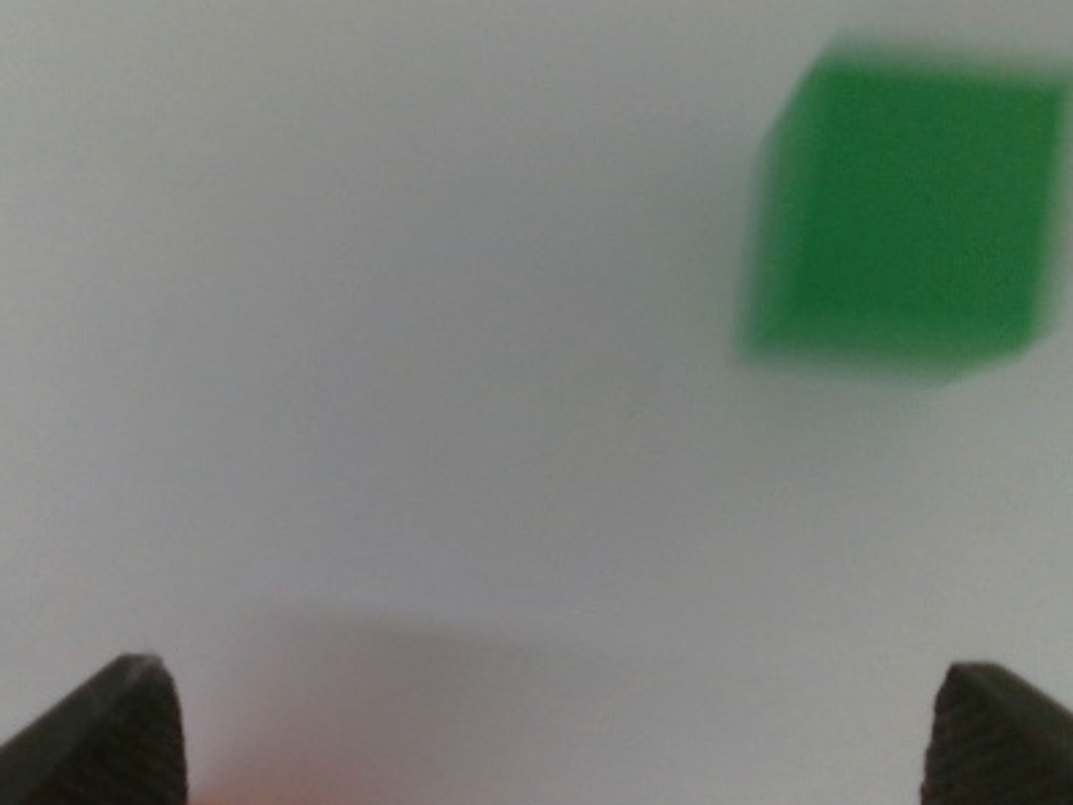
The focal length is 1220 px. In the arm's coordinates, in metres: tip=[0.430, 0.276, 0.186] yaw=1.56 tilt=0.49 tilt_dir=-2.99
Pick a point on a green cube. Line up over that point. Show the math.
Green cube: pixel (911, 210)
Going straight down, the gripper lands at: (580, 651)
Error right in the image ≈ 0.064 m
Error up in the image ≈ 0.087 m
Image right, in the arm's axes = (cos(yaw), sin(yaw)) = (cos(1.56), sin(1.56)) = (0.011, 1.000)
Image up, in the arm's axes = (-sin(yaw), cos(yaw)) = (-1.000, 0.011)
Move = error right · image right + error up · image up = 0.064 · (0.011, 1.000) + 0.087 · (-1.000, 0.011) = (-0.086, 0.065) m
New position = tip + move = (0.430, 0.276) + (-0.086, 0.065) = (0.344, 0.341) m
Length of the move = √((-0.086)² + 0.065²) = 0.108 m
Lined up before moving (within 0.02 m)? 0.108 ≥ 0.02, so no
